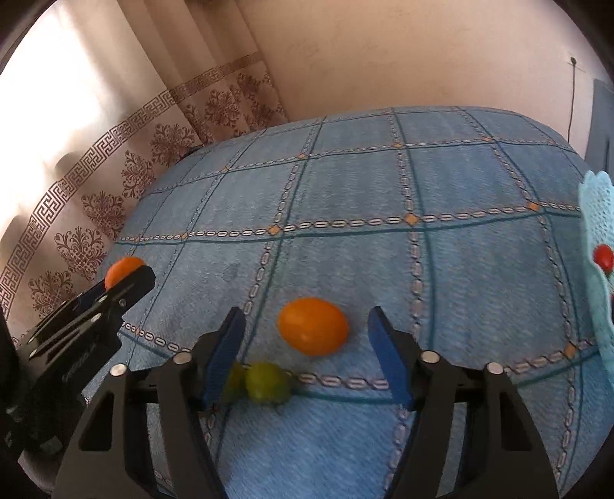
The orange at column 314, row 326 is roughly 0.042 m across.
